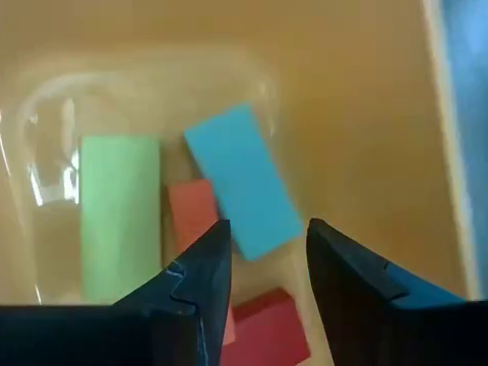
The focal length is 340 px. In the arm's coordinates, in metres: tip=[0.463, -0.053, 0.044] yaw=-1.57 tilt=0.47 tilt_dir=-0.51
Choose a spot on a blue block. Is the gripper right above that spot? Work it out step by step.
Blue block: pixel (245, 193)
Going straight down, the gripper lands at: (264, 235)
Error right in the image ≈ -0.007 m
Error up in the image ≈ 0.016 m
Image right, in the arm's axes = (cos(yaw), sin(yaw)) = (cos(-1.57), sin(-1.57)) = (0.001, -1.000)
Image up, in the arm's axes = (-sin(yaw), cos(yaw)) = (1.000, 0.001)
Move = error right * image right + error up * image up = -0.007 * (0.001, -1.000) + 0.016 * (1.000, 0.001) = (0.016, 0.007) m
New position = tip + move = (0.463, -0.053) + (0.016, 0.007) = (0.479, -0.046) m
Length of the move = sqrt(0.016^2 + 0.007^2) = 0.017 m
Lined up (within 0.02 m)? 0.017 < 0.02, so yes
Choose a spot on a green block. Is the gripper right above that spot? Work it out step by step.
Green block: pixel (120, 212)
Going straight down, the gripper lands at: (264, 235)
Error right in the image ≈ -0.052 m
Error up in the image ≈ 0.008 m
Image right, in the arm's axes = (cos(yaw), sin(yaw)) = (cos(-1.57), sin(-1.57)) = (0.001, -1.000)
Image up, in the arm's axes = (-sin(yaw), cos(yaw)) = (1.000, 0.001)
Move = error right * image right + error up * image up = -0.052 * (0.001, -1.000) + 0.008 * (1.000, 0.001) = (0.008, 0.052) m
New position = tip + move = (0.463, -0.053) + (0.008, 0.052) = (0.471, -0.001) m
Length of the move = sqrt(0.008^2 + 0.052^2) = 0.053 m
Lined up (within 0.02 m)? 0.053 >= 0.02, so no
